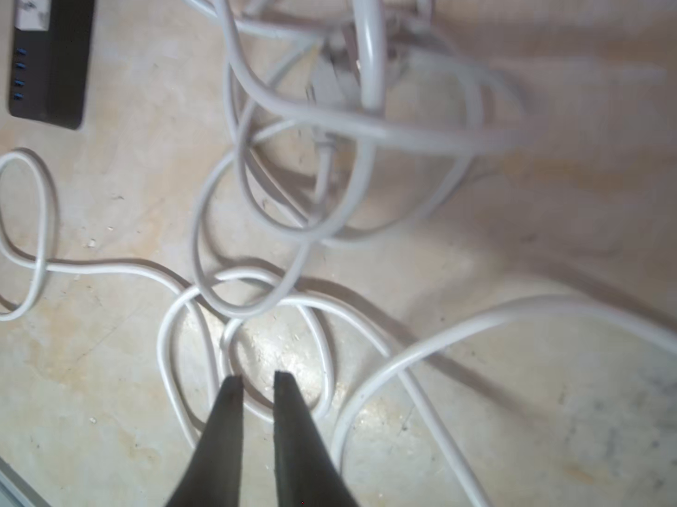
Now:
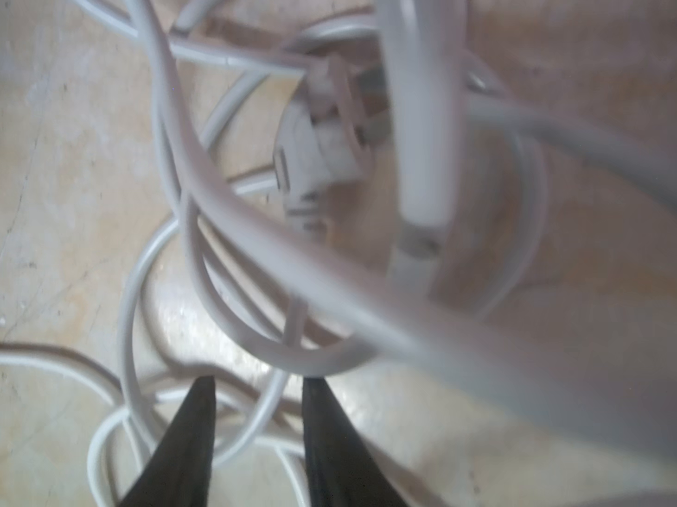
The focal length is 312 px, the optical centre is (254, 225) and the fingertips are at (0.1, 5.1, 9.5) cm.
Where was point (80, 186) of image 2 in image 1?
[162, 135]
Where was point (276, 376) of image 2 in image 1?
[300, 251]
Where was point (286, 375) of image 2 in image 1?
[307, 248]
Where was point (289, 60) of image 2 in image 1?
[317, 30]
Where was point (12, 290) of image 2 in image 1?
[102, 218]
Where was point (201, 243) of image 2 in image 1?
[251, 160]
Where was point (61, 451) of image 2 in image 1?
[132, 343]
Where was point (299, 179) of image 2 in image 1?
[323, 102]
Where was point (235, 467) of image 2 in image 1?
[268, 332]
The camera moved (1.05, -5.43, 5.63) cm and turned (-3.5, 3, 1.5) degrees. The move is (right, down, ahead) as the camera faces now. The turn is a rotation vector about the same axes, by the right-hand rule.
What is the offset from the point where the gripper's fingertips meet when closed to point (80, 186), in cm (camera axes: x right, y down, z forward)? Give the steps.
Match in image 1: (162, 135)
Lens distortion: small, but non-square pixels can throw off triangulation
Depth by eye ~ 16.6 cm
Right of the camera ~ -9.3 cm
Down from the camera ~ -1.9 cm
From the fingertips = (right, down, depth) - fingertips = (-9.3, -1.9, 16.6) - (0.1, 5.1, 9.5) = (-9.4, -7.0, 7.1) cm
Would the fingertips close on that exact spot? no
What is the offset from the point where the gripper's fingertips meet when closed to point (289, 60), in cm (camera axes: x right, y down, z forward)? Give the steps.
Match in image 1: (317, 30)
Lens distortion: small, but non-square pixels can throw off triangulation
Depth by eye ~ 12.0 cm
Right of the camera ~ 1.3 cm
Down from the camera ~ -5.9 cm
From the fingertips = (right, down, depth) - fingertips = (1.3, -5.9, 12.0) - (0.1, 5.1, 9.5) = (1.2, -11.0, 2.5) cm
Would the fingertips close on that exact spot? no
